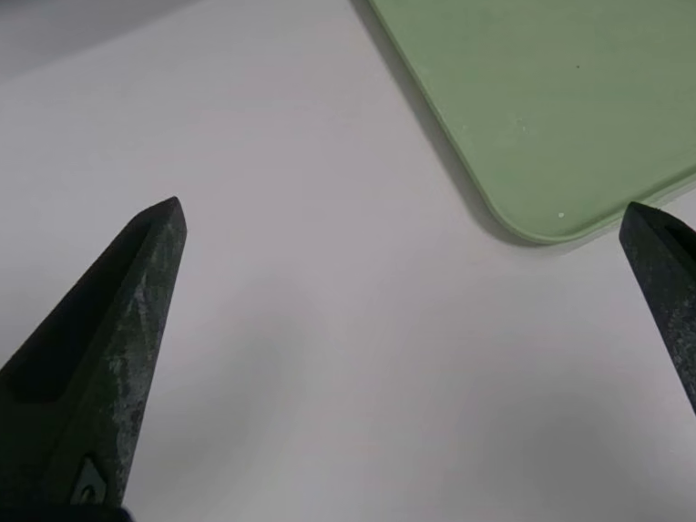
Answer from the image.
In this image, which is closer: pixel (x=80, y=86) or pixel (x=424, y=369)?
pixel (x=424, y=369)
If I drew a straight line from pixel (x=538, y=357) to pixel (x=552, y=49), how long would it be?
0.170 meters
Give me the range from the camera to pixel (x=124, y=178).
0.316 meters
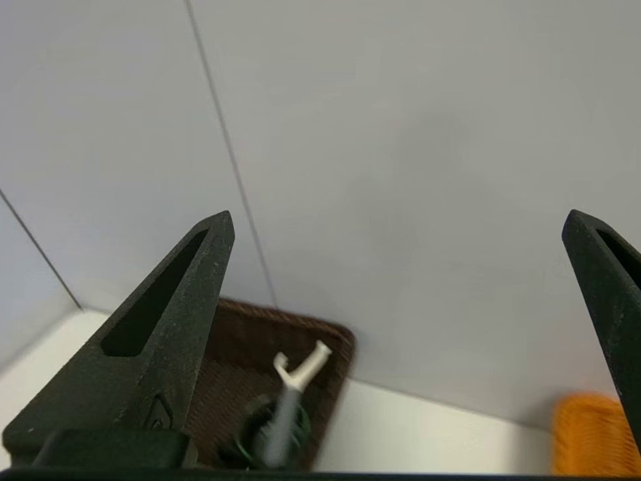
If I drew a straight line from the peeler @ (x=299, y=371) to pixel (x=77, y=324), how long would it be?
0.442 meters
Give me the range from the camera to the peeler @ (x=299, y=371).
0.486 meters
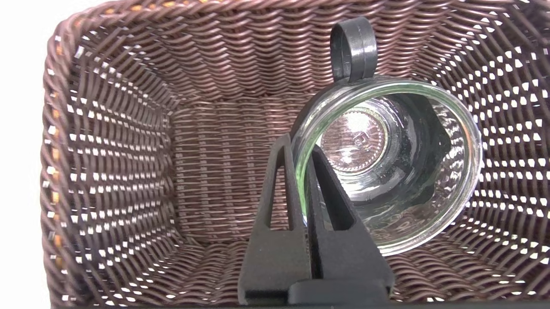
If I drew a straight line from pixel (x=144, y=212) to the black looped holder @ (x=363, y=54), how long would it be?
0.184 meters
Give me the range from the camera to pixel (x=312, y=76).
0.231 meters
